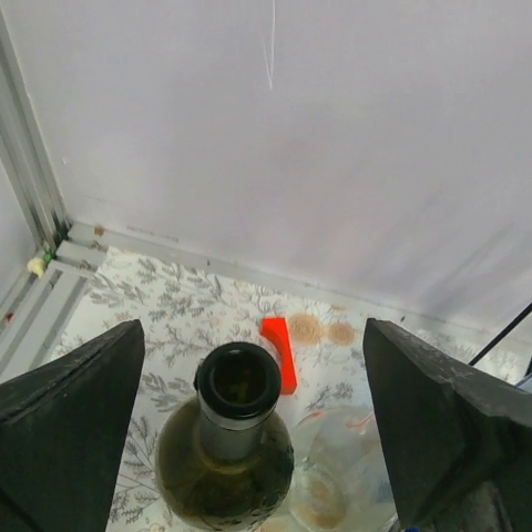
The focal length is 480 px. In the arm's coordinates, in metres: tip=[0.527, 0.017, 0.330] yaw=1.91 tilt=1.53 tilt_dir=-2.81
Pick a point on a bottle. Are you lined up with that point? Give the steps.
Bottle: pixel (226, 449)
Spot straight below the gripper: (243, 369)
Gap right in the picture ≈ -0.002 m
Gap up in the picture ≈ -0.016 m
Picture right, in the arm's axes = (cos(yaw), sin(yaw)) = (cos(1.91), sin(1.91)) = (-0.333, 0.943)
Picture up, in the arm's axes = (-sin(yaw), cos(yaw)) = (-0.943, -0.333)
Move = gap right × picture right + gap up × picture up = -0.002 × (-0.333, 0.943) + (-0.016) × (-0.943, -0.333) = (0.016, 0.003) m
Goal = tip + move = (0.527, 0.017) + (0.016, 0.003) = (0.543, 0.020) m
Distance to move = √(0.016² + 0.003²) = 0.016 m
Lined up (within 0.02 m)? 0.016 < 0.02, so yes
